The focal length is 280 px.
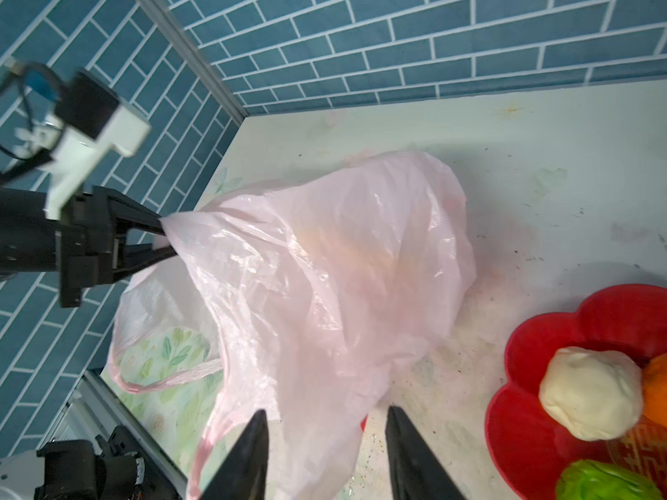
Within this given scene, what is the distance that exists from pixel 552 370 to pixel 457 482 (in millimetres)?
147

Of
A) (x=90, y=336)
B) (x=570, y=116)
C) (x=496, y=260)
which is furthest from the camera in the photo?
(x=90, y=336)

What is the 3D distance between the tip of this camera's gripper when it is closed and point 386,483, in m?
0.301

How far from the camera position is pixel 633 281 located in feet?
1.015

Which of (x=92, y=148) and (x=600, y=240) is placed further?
(x=600, y=240)

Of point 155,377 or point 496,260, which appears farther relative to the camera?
point 155,377

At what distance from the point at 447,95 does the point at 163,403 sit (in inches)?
29.90

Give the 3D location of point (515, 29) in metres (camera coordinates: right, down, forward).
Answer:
(0.263, -0.300, 0.432)

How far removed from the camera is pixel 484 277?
370 mm

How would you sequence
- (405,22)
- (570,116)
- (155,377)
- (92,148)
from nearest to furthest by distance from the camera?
1. (92,148)
2. (570,116)
3. (405,22)
4. (155,377)

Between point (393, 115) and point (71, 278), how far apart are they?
55.3 centimetres

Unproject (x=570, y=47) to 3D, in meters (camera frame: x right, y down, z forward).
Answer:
(0.337, -0.270, 0.426)

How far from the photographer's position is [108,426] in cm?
52.1

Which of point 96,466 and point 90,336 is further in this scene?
point 90,336

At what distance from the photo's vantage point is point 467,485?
0.287 meters

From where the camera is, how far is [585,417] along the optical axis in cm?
23.4

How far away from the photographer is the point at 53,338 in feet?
1.855

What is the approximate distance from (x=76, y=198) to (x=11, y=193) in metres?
0.034

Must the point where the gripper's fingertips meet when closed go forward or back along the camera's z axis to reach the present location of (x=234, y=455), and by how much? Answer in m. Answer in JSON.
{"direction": "back", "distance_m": 0.020}

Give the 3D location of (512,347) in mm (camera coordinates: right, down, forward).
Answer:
(177, 91, 283)

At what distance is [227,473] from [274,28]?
27.56 inches

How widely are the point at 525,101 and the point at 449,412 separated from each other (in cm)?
44.9

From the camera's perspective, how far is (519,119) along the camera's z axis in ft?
1.481

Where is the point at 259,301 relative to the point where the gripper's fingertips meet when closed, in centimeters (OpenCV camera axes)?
(-5.3, -1.5, 12.6)

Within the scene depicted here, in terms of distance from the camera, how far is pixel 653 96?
38.7cm

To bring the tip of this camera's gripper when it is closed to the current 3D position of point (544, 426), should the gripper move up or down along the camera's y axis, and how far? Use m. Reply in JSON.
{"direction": "down", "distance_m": 0.108}

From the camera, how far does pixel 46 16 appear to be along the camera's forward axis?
0.498 metres
